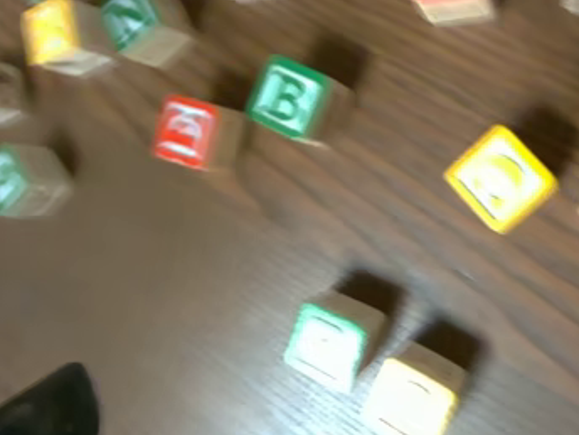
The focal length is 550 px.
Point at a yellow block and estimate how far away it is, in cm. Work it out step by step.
Position in the image: (49, 21)
Endpoints: (45, 0), (55, 60)
Size in the image = √((55 − 45)² + (60 − 0)²) = 61 px
Physical size ≈ 3.3 cm
Distance = focal length × physical size / size in the image = 550 × 3.3 / 61 = 29.8 cm
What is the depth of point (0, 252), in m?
0.341
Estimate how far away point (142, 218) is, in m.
0.301
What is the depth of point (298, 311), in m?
0.266
